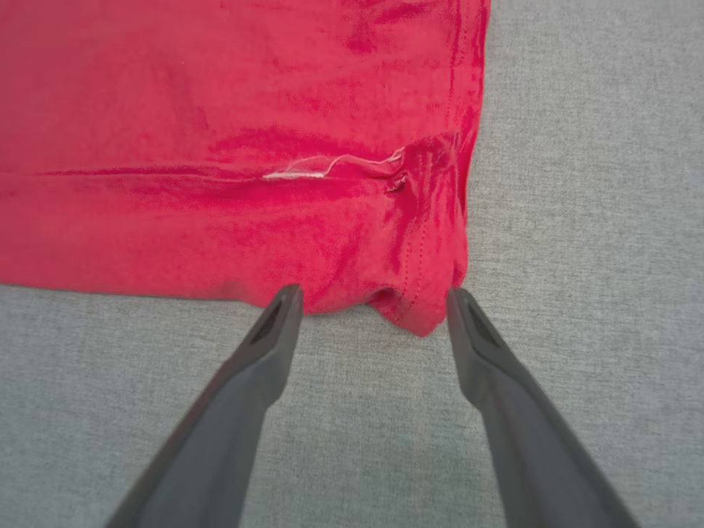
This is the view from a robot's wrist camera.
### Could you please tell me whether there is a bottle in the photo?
No, there isn't.

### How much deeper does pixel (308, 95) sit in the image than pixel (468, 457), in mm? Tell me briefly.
37 millimeters more distance.

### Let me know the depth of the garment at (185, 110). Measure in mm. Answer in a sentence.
It's 187 millimeters away.

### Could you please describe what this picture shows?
A piece of red fabric with a folded edge and some loose pale threads lies on a grey woven surface, with two dark gripper fingers reaching in from the bottom.

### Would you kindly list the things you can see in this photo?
Red cloth, grey woven surface, two gripper fingers

